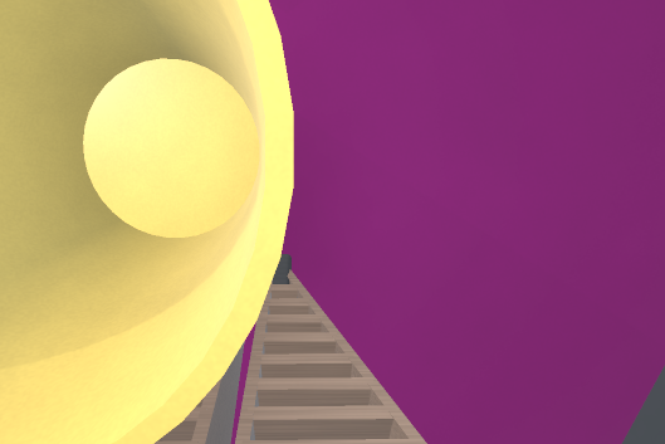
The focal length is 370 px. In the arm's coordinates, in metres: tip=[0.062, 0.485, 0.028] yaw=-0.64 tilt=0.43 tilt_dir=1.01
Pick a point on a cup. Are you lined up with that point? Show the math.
Cup: pixel (107, 159)
Where the gripper would land: (267, 251)
Offset right in the picture ≈ -0.050 m
Offset up in the picture ≈ 0.031 m
Picture right, in the arm's axes = (cos(yaw), sin(yaw)) = (cos(-0.64), sin(-0.64)) = (0.802, -0.597)
Picture up, in the arm's axes = (-sin(yaw), cos(yaw)) = (0.597, 0.802)
Move = offset right × picture right + offset up × picture up = -0.050 × (0.802, -0.597) + 0.031 × (0.597, 0.802) = (-0.022, 0.055) m
New position = tip + move = (0.062, 0.485) + (-0.022, 0.055) = (0.040, 0.540) m
Length of the move = √((-0.022)² + 0.055²) = 0.059 m
Lined up (within 0.02 m)? 0.059 ≥ 0.02, so no
